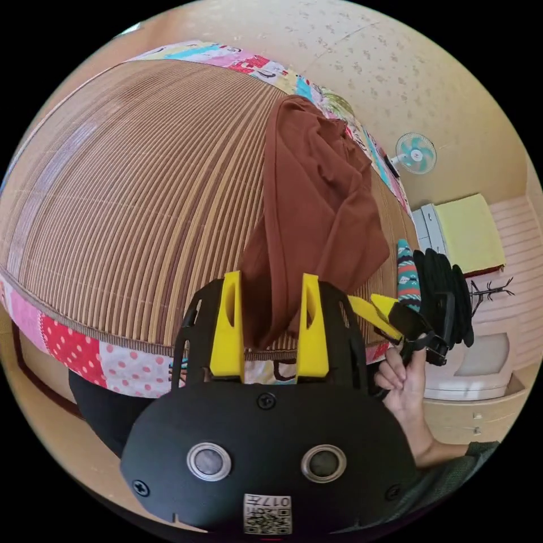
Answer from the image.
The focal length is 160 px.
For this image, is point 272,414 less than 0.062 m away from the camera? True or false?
True

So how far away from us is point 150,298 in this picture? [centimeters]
Around 13.7 cm

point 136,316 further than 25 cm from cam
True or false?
False

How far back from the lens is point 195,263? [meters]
Around 0.168 m

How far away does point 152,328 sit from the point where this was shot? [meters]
Around 0.133 m

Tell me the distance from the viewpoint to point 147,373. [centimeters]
Around 12.6 cm

